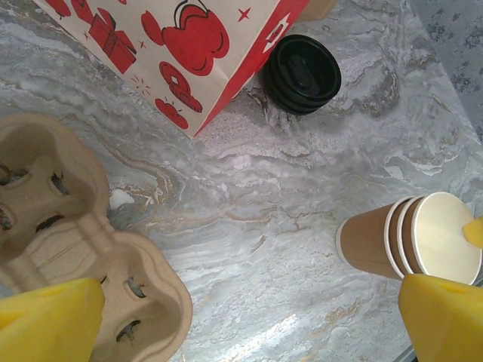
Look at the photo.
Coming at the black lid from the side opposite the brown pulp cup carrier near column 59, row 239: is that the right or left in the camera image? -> Right.
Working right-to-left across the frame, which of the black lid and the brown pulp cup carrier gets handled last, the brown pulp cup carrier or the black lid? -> The brown pulp cup carrier.
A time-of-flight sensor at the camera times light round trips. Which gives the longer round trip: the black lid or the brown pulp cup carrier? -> The black lid.
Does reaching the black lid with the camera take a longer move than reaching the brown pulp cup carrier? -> Yes.
